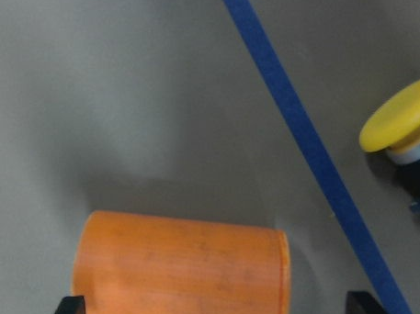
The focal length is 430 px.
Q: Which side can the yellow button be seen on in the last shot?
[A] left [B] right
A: [B]
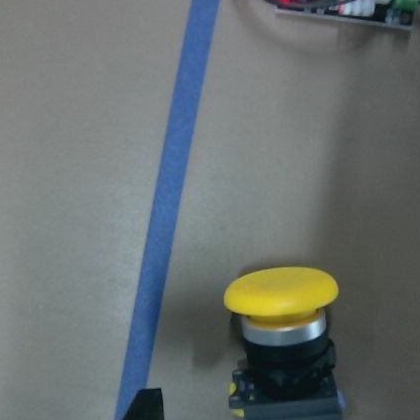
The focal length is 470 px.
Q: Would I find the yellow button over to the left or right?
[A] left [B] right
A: [B]
